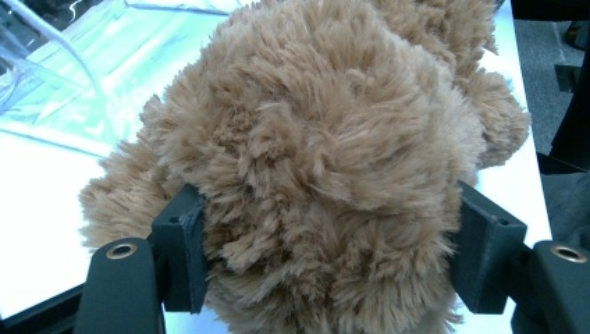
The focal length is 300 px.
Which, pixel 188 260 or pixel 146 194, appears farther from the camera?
pixel 146 194

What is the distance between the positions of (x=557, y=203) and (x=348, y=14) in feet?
1.179

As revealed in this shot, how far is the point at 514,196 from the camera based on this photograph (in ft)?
0.665

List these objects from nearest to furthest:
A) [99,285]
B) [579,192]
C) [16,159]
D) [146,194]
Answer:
[99,285], [146,194], [16,159], [579,192]

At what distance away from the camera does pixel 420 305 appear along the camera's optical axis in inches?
2.70

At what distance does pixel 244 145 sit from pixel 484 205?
0.056 metres

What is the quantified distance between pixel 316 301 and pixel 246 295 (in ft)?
0.051

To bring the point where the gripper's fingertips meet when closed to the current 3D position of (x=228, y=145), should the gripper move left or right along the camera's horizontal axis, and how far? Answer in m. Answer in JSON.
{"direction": "left", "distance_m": 0.024}

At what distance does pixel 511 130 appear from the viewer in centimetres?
12.9

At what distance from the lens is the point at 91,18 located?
393 millimetres

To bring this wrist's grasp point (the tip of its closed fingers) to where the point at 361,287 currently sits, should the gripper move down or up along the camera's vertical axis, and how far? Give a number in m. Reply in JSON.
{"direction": "down", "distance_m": 0.018}

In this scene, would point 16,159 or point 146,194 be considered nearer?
point 146,194

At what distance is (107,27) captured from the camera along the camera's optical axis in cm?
39.4

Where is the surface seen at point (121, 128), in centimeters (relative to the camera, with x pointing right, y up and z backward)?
(-16.0, 3.6, -27.7)

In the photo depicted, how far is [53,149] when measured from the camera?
0.270 metres

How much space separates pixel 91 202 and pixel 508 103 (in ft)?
0.543

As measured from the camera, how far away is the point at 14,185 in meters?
0.250

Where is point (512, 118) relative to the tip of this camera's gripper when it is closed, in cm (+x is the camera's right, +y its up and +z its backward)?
(8.5, 2.8, -1.6)

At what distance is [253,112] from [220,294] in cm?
4.5

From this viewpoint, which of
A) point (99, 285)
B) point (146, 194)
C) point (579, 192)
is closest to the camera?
point (99, 285)

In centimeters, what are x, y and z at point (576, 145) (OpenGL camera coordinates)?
(39.1, 3.0, -41.7)

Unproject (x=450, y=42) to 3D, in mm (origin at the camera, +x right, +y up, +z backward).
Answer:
(56, 45, -108)

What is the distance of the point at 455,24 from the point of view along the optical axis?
0.358ft

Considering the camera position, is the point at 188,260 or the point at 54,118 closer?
the point at 188,260

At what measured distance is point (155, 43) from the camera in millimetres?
358

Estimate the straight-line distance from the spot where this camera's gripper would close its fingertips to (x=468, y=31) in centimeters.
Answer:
8.4
